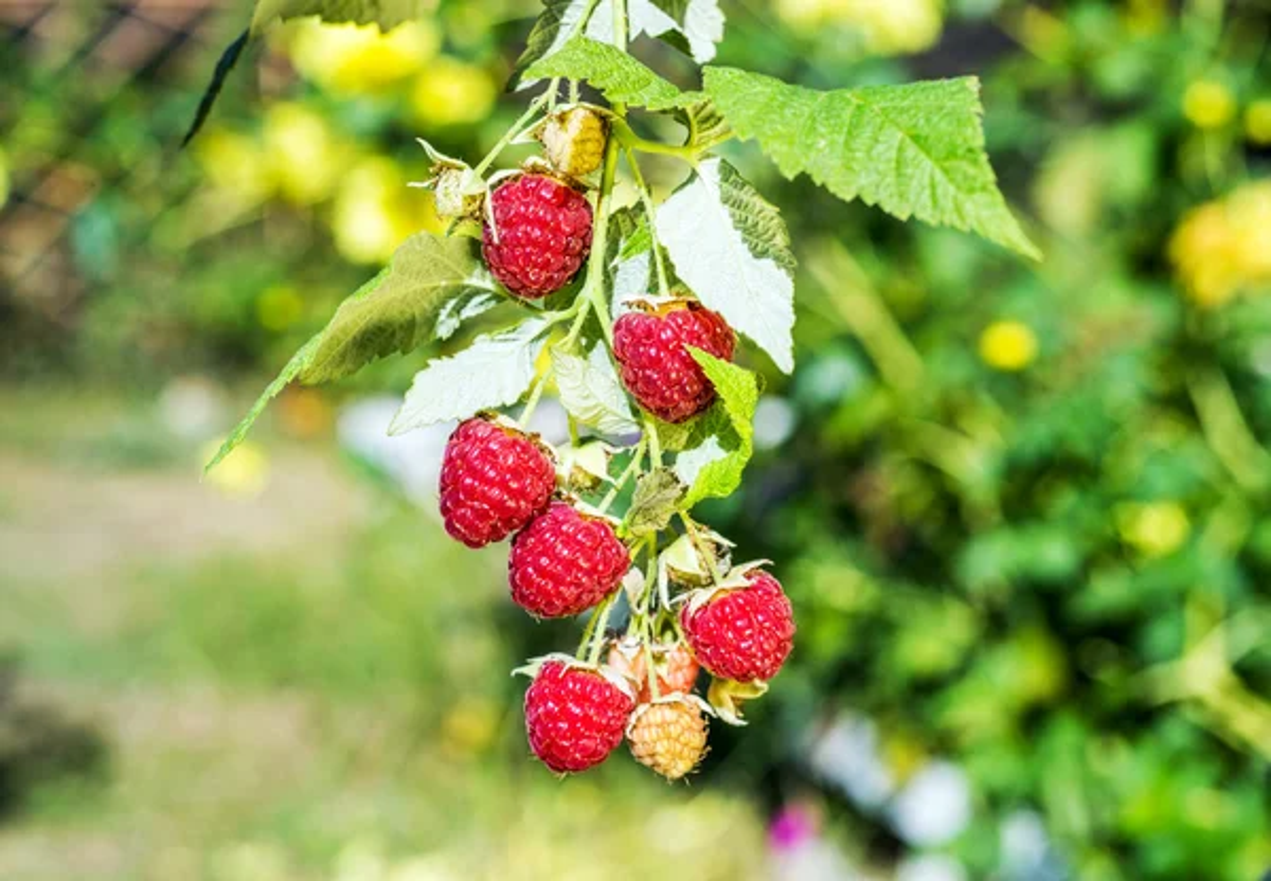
(1) Can I get the width of the ripe red raspberry at pixel (492,481)? (Unit: cm)
Solution: 1.9
(2) How broad is the unripe yellow raspberry at pixel (668,735)? (Unit: cm)
Solution: 1.4
(3) What depth does the camera see the green stem at pixel (651,223) at? (Unit: cm)
Solution: 38.2
(4) larger object among the raspberry cluster at pixel (579,532) and the green leaf at pixel (878,145)?
Solution: raspberry cluster
(5) Camera distance of the green leaf at pixel (878,145)? (Unit: cm)
Solution: 35.8
(6) Distance of the unripe yellow raspberry at pixel (668,735) from the lens? (Unit: cm)
Solution: 39.2
